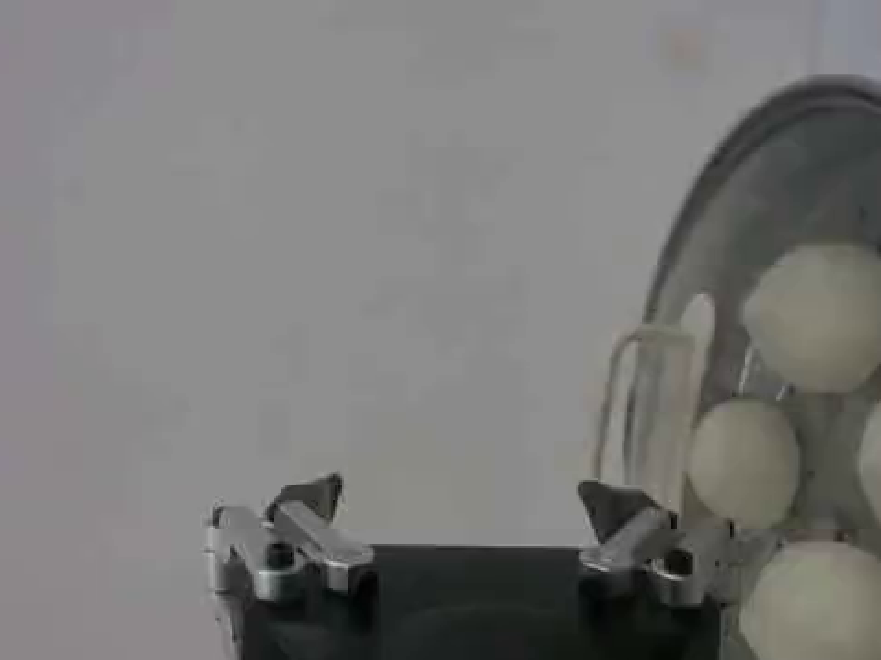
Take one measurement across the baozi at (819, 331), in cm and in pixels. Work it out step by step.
Physical span ≈ 7.0 cm
Endpoints: (819, 243), (819, 392)
Span in the image = 392 − 243 = 149 px
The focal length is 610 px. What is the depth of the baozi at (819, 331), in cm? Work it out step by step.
Depth = focal length × physical span / span in the image = 610 × 7.0 / 149 = 28.7 cm
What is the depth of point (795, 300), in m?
0.278
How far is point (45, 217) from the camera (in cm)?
59.2
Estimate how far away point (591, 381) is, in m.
0.601
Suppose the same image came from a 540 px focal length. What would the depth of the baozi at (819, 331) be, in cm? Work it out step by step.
Depth = focal length × physical span / span in the image = 540 × 7.0 / 149 = 25.4 cm
